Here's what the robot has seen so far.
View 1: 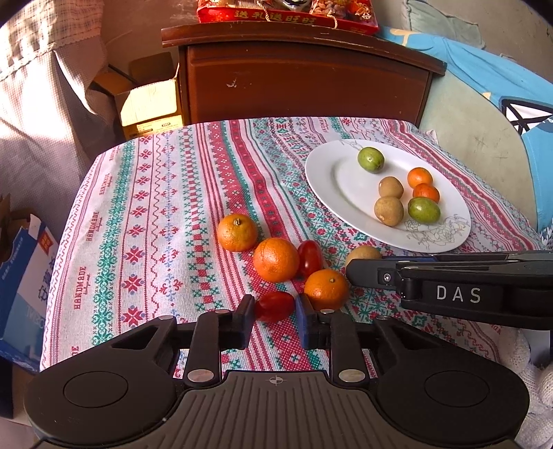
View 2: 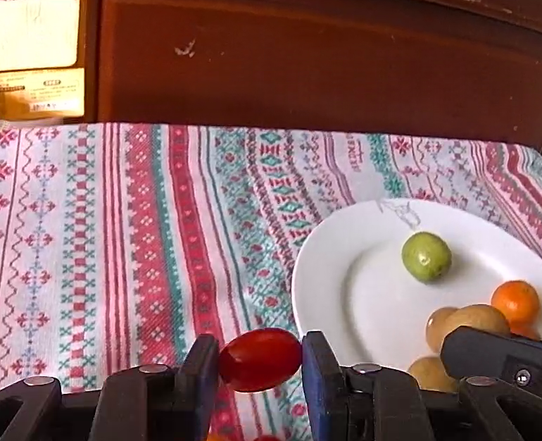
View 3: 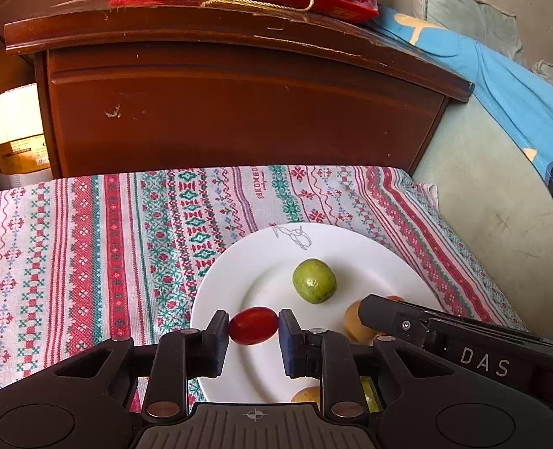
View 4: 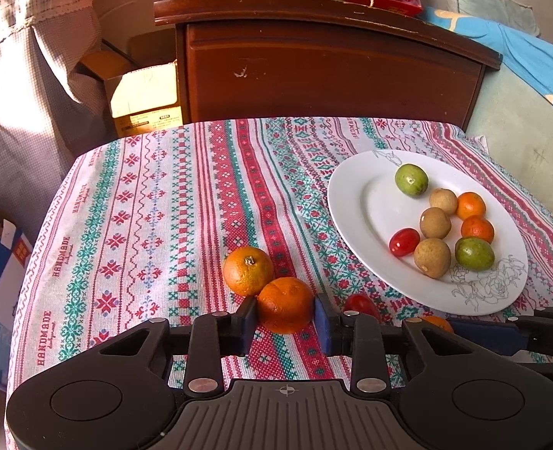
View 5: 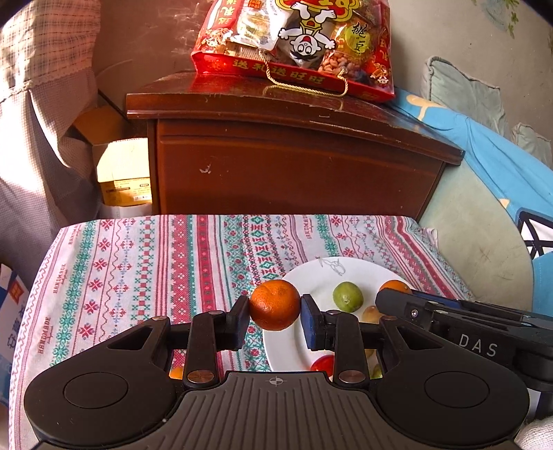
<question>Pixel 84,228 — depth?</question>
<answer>around 26.1 centimetres</answer>
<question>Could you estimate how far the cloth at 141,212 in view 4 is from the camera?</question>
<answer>around 22.7 centimetres</answer>
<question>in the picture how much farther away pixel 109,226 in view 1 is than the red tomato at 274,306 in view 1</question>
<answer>around 5.3 centimetres</answer>
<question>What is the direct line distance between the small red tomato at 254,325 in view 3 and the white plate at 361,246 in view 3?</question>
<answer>around 16.2 centimetres</answer>
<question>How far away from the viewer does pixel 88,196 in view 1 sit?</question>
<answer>around 23.4 centimetres</answer>
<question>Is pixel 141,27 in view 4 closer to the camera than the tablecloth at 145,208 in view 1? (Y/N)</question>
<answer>N</answer>
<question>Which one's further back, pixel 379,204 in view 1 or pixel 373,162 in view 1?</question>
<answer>pixel 373,162 in view 1</answer>
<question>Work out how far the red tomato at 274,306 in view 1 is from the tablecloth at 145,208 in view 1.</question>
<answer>around 16.6 centimetres</answer>
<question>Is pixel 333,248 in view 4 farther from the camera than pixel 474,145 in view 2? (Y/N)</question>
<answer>N</answer>
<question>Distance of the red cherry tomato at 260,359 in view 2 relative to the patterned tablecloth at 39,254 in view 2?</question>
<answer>around 19.7 centimetres</answer>
